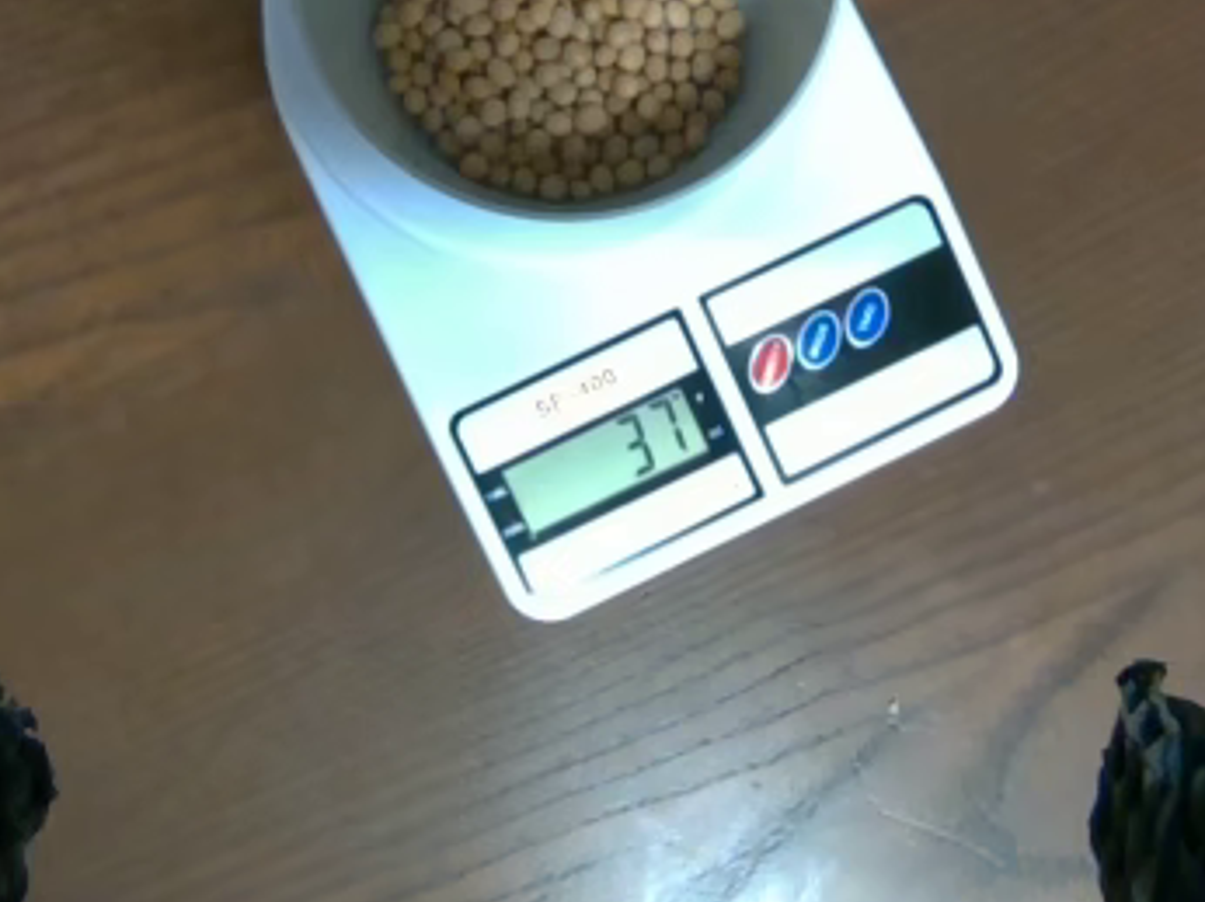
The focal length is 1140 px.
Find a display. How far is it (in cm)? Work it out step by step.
Location: (621, 451)
Opposite edges: (518, 502), (694, 418)
Apparent size = √((694 - 518)² + (502 - 418)²) = 195 px
Physical size ≈ 5.1 cm
Depth = focal length · physical size / apparent size = 1140 · 5.1 / 195 = 29.8 cm
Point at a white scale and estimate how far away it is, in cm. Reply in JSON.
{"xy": [677, 360], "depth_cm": 29.9}
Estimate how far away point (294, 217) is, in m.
0.320
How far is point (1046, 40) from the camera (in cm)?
32.8
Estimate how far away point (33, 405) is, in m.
0.315
